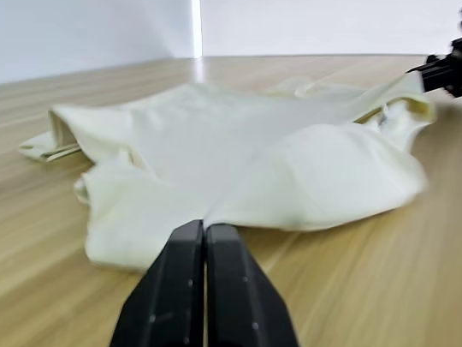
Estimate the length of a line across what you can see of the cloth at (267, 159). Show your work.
Real size: about 26.5 cm
Opposite edges: (75, 190), (414, 136)
Size in the image = sqrt((414 - 75)^2 + (190 - 136)^2) = 343 px
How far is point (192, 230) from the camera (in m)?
0.09
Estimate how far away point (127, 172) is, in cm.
16.2
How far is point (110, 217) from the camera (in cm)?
14.0
